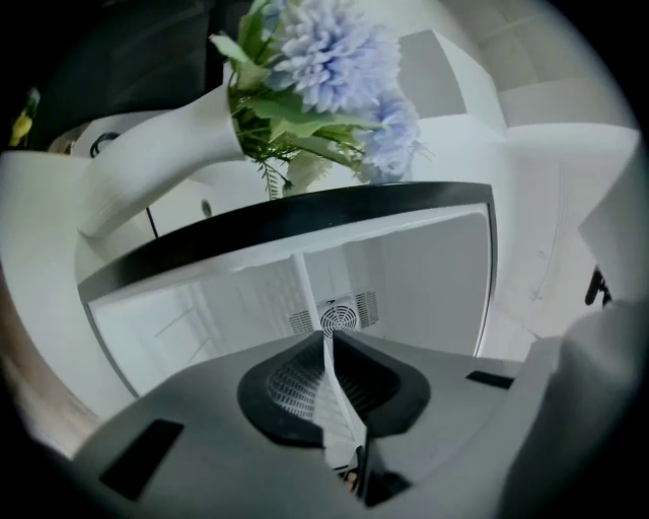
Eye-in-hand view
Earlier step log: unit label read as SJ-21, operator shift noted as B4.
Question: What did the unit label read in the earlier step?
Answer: The unit label read SJ-21.

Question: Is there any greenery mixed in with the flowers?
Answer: Yes, there are green leaves around the blooms.

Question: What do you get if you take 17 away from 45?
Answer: 28

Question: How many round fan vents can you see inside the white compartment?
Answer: There is one round fan vent.

Question: Estimate, in the real 3D scene, the distance from the round fan vent at pixel 338,319 to the surface at 351,293. No need to be exact. Write numbers in words.
Answer: Sixty-three millimetres.

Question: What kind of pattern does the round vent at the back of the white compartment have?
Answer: It has a pattern of concentric rings made up of dark slots.

